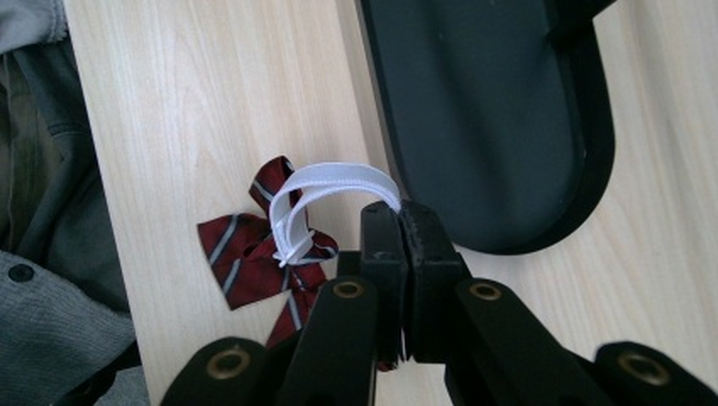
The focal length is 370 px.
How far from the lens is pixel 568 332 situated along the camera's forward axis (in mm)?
279

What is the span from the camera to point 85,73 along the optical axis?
0.251 m

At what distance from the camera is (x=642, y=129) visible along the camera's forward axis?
0.949ft

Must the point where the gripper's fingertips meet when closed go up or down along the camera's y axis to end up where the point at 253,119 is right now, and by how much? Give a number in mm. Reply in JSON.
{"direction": "up", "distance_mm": 66}

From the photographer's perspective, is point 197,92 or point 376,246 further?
point 197,92

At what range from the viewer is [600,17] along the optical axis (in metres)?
0.289

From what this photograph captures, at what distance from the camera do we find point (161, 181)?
0.254m

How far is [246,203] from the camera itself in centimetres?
25.9

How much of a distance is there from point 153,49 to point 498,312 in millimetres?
286

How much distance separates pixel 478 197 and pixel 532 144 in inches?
2.30

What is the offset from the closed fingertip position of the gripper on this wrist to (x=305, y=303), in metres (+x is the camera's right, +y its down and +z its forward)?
(-0.046, 0.064, 0.145)

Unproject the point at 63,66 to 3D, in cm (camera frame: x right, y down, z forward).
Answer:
(-26.7, -12.3, 33.1)

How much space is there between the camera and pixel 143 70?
255 millimetres

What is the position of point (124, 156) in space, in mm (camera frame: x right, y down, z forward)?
(-161, -32, 252)

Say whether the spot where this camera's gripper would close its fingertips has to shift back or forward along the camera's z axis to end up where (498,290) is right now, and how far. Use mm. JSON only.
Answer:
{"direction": "back", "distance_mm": 43}

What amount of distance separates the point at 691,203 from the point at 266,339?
0.344 metres

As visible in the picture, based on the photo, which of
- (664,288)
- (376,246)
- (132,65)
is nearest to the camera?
(376,246)

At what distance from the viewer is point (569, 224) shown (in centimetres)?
26.1

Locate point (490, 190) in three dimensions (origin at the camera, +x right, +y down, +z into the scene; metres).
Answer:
(0.098, -0.009, 0.273)

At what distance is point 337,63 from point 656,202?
10.66 inches

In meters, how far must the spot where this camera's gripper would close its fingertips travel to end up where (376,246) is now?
0.032

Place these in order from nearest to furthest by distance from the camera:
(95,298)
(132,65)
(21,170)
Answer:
(132,65) < (21,170) < (95,298)

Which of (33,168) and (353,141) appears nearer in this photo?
(353,141)

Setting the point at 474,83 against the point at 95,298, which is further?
the point at 95,298

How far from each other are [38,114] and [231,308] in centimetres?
25.9

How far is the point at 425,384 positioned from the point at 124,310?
28.9 cm

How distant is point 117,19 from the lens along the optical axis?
25.5 centimetres
